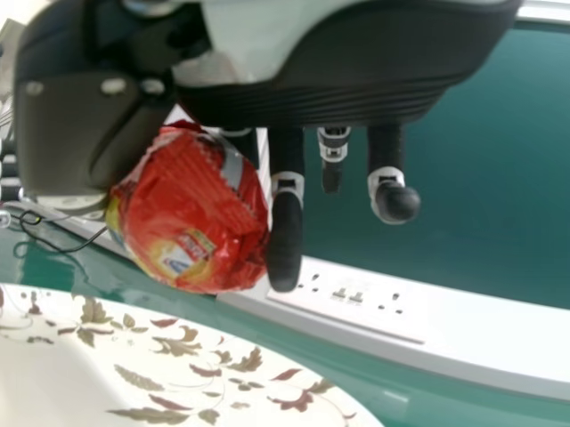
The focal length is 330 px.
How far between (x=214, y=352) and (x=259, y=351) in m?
0.036

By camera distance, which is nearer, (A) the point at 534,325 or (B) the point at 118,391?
(B) the point at 118,391

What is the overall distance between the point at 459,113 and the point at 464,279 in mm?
253

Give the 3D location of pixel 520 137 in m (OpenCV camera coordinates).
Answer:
(0.317, -0.112, 0.425)

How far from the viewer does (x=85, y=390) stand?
0.130 metres

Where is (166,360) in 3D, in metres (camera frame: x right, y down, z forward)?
(-0.092, 0.099, 0.204)

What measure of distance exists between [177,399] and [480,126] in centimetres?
50.6

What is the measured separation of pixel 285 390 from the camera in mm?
206

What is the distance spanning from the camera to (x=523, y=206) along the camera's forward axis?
41.2 centimetres

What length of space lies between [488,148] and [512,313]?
0.238 meters

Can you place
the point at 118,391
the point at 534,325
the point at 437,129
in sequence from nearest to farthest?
the point at 118,391
the point at 534,325
the point at 437,129

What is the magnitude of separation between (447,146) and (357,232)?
19.6cm

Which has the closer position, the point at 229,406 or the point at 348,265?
the point at 229,406

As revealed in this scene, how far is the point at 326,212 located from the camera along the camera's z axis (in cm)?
56.8

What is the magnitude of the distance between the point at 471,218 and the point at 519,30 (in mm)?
327

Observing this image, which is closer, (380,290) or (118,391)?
(118,391)

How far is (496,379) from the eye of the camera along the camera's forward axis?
29.7 cm

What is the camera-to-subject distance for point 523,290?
39.4cm

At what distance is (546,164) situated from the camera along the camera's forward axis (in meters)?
0.401

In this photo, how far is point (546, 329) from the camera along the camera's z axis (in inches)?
12.86

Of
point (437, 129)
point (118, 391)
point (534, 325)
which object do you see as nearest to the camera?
point (118, 391)

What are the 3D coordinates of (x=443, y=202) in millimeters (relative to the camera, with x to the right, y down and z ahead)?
(207, -17, 472)

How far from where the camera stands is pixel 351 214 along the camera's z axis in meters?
0.545
